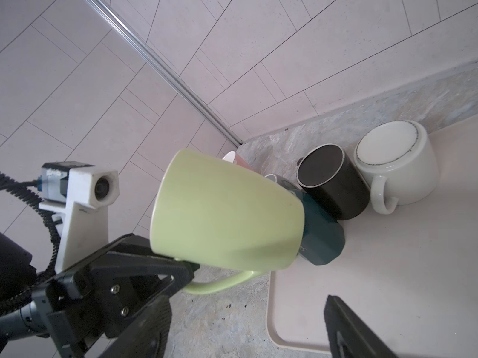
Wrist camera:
The white mug at (394, 157) is fixed in place; which horizontal direction should the green mug at (227, 220) be shifted to reach it? Return JSON. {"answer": "right"}
Toward the white mug at (394, 157): does the green mug at (227, 220) go closer to the camera or farther from the camera? Return JSON. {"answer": "farther"}
As the frame is displayed, does the green mug at (227, 220) sit down or up from the white mug at (394, 157)? Return JSON. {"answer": "down"}
